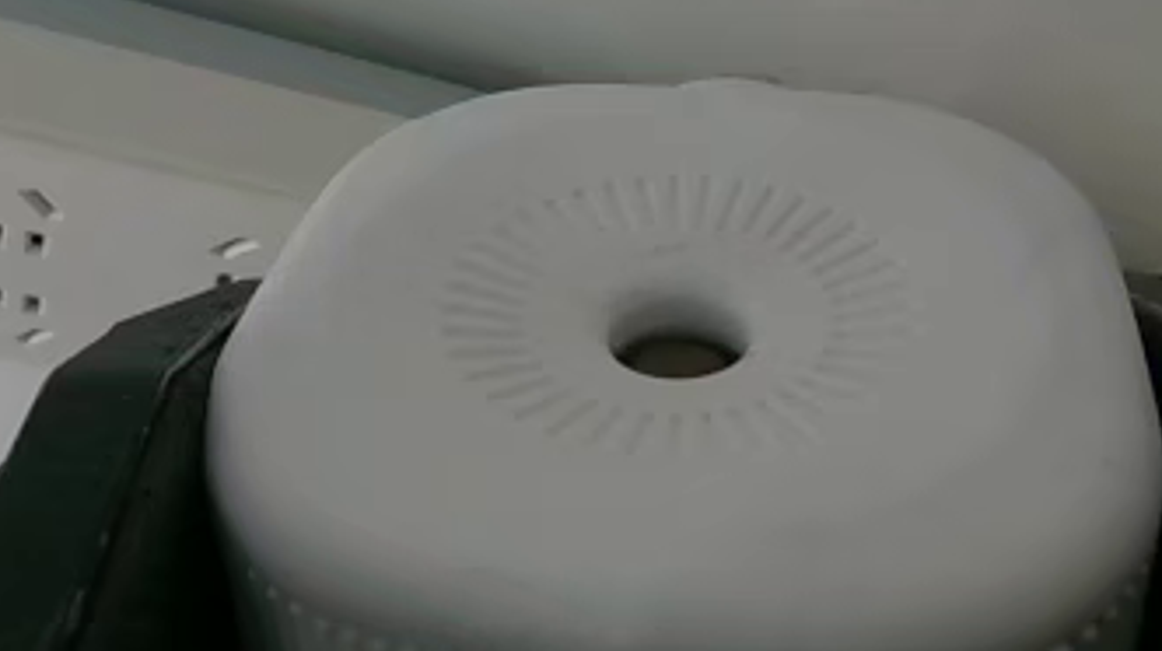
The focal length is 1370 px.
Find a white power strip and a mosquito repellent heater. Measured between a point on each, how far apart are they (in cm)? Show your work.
White power strip: at (26, 159), depth ~ 18.7 cm
Mosquito repellent heater: at (687, 456), depth ~ 7.4 cm
Gap in the image plane ~ 8.1 cm
Depth gap = 18.7 - 7.4 = 11.3 cm
Distance = sqrt(gap in the image plane**2 + depth gap**2) = sqrt(8.1**2 + 11.3**2) = 13.9 cm
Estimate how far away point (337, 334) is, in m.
0.082
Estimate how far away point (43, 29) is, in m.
0.185
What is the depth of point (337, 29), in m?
0.205
